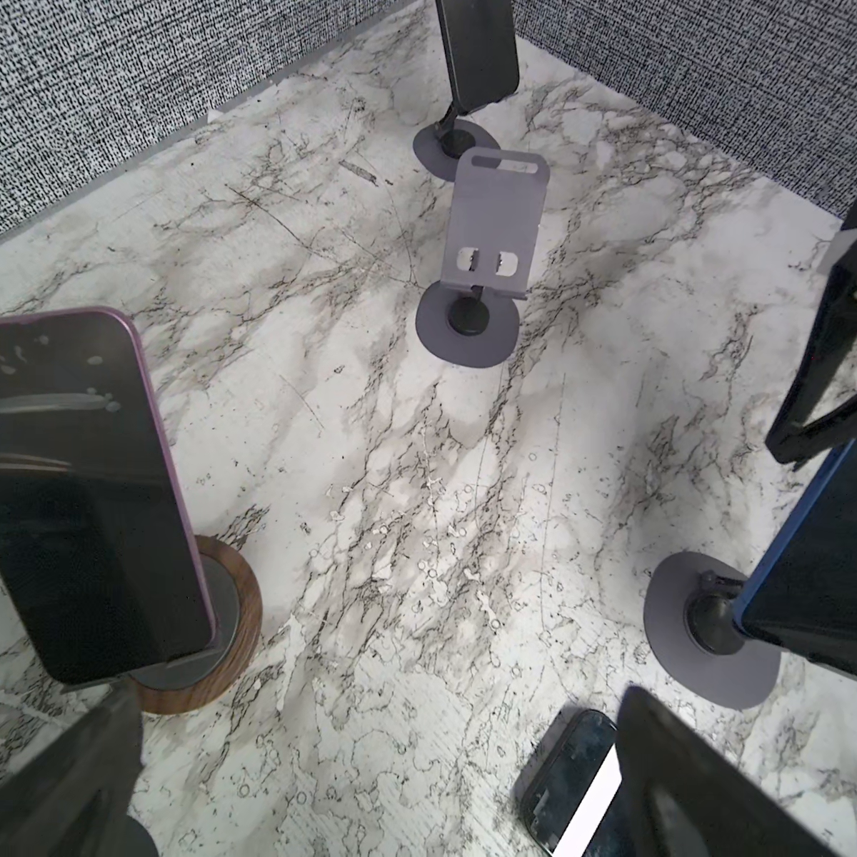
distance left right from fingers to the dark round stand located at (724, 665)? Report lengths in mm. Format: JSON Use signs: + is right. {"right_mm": 211}
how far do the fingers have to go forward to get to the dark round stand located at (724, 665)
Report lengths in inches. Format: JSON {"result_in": 5.3}
